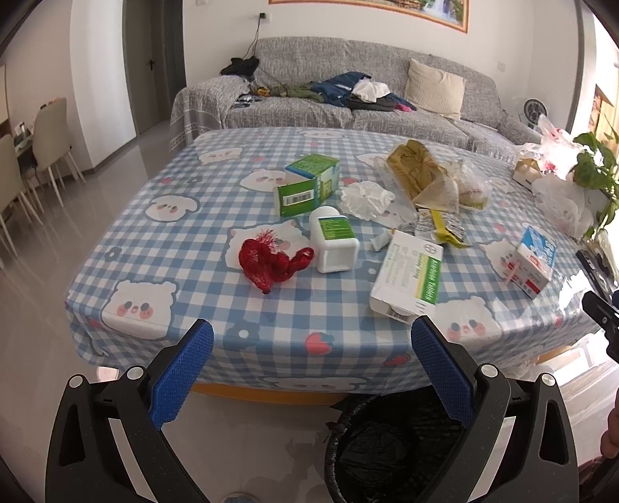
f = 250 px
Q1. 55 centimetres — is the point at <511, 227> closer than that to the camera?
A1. yep

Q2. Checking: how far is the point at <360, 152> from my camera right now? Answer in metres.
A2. About 0.504 metres from the camera.

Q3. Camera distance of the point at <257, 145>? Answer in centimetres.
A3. 51.8 centimetres or so.

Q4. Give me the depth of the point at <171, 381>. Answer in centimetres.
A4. 6.6 centimetres, roughly.

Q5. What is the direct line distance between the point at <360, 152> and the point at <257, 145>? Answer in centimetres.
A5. Approximately 23.4 centimetres.

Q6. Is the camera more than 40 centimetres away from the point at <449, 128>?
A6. yep

